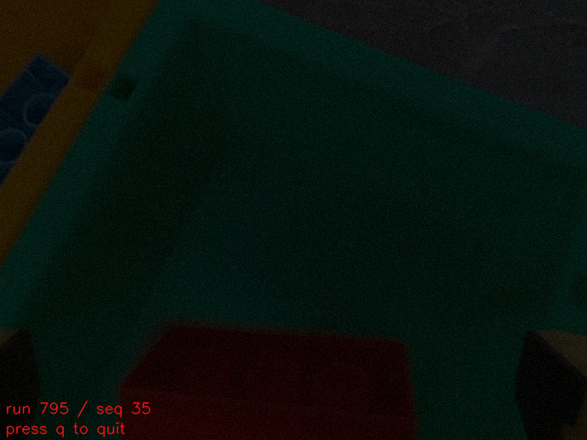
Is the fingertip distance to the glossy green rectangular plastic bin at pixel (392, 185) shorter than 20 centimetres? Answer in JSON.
{"value": true}
